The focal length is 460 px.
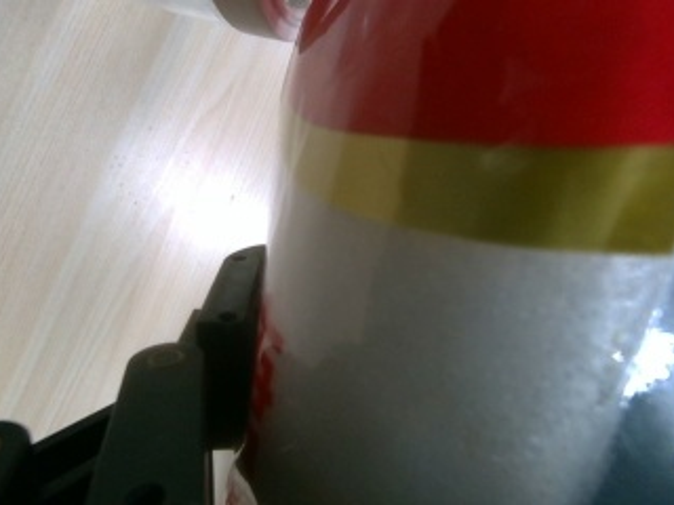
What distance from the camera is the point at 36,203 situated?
0.18 meters

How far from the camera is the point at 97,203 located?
210 millimetres

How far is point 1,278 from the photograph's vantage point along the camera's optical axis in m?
0.17

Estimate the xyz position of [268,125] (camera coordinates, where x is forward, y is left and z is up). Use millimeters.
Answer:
(354, 54, 99)

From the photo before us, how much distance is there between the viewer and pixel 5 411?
0.20 m

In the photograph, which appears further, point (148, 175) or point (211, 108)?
point (211, 108)

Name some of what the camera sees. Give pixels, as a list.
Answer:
- bag (470,316)

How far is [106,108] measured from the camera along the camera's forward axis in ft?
0.64

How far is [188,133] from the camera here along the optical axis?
0.26 metres

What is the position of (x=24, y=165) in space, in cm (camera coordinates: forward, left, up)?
(16.7, 12.1, 3.4)

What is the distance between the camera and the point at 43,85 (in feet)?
0.53

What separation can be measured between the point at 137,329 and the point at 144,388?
23.7cm

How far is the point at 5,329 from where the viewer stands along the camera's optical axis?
185 millimetres

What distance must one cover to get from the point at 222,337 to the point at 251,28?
9.5 centimetres

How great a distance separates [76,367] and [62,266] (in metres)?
0.07

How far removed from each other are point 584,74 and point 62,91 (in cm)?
18.6

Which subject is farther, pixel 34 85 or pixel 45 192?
pixel 45 192

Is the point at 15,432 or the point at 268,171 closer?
the point at 15,432
